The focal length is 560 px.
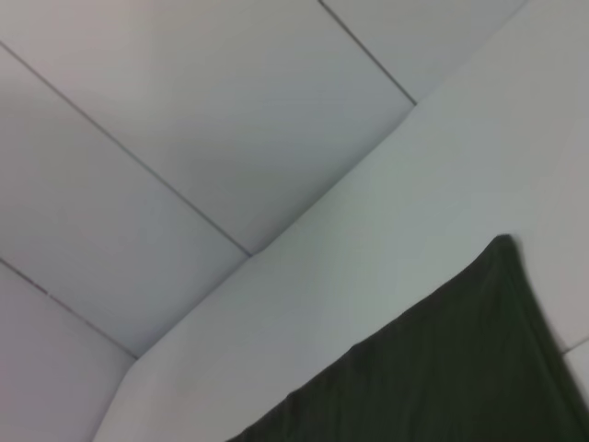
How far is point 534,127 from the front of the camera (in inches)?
20.89

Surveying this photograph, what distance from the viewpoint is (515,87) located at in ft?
2.043

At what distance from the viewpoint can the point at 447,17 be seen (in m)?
0.777

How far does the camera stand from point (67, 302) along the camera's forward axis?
1.126 metres

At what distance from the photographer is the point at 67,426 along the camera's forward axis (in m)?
1.003

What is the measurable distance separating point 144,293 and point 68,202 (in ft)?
0.731

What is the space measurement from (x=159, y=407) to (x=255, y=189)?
0.371 m

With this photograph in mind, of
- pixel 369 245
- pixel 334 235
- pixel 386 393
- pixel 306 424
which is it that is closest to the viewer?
pixel 386 393

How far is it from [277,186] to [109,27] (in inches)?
13.66

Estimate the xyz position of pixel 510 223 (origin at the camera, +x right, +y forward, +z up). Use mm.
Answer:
(170, 453, 0)

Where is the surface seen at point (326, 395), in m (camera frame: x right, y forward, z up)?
(0.023, 0.492, -0.151)

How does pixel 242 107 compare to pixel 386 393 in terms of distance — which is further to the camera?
pixel 242 107

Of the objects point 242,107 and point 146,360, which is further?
point 146,360

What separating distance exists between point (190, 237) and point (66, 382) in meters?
0.364

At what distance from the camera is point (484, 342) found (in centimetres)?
38.0

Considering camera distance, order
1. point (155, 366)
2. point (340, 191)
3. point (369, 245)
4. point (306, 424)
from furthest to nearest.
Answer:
point (155, 366) > point (340, 191) > point (369, 245) > point (306, 424)

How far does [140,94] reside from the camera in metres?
0.878

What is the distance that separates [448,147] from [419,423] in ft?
1.201

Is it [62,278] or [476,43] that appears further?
[62,278]

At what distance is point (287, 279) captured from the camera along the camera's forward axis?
775mm

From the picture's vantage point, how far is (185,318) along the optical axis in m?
1.086

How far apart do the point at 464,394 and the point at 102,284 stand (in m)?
0.877

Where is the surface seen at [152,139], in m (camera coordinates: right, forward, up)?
(-0.241, 0.914, 0.137)
